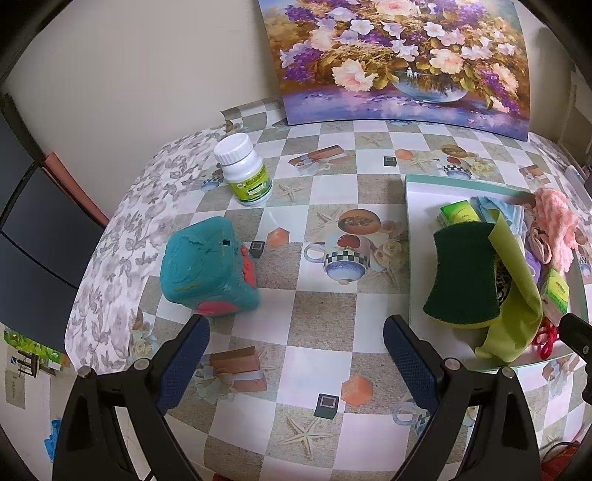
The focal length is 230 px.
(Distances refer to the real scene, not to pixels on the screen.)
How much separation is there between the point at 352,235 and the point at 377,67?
34.9cm

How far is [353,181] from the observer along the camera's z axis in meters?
0.310

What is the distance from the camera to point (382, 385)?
0.175 meters

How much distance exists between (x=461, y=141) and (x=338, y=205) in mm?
296

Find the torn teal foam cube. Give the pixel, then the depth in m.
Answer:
(209,266), 0.184 m

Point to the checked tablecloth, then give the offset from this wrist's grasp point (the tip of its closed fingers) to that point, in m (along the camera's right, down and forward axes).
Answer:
(318, 322), offset (0.025, 0.035, 0.094)

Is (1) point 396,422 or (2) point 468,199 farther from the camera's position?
(2) point 468,199

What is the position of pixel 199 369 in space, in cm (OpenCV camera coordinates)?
(-11.1, 13.5, 22.4)

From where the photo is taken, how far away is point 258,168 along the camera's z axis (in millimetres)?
283

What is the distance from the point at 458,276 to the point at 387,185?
0.574ft

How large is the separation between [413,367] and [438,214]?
23.6 centimetres

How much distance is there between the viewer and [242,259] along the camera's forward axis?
222 mm

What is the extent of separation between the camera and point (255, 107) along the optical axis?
46.0 centimetres

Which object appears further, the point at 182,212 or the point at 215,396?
the point at 182,212

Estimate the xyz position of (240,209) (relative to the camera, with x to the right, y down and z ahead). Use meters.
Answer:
(-0.083, -0.068, 0.337)

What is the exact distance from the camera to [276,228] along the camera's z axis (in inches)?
11.83

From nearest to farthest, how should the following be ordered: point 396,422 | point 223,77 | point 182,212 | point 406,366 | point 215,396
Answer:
point 406,366 → point 396,422 → point 215,396 → point 182,212 → point 223,77

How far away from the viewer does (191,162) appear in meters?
0.472

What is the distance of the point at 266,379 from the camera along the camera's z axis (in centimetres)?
20.4
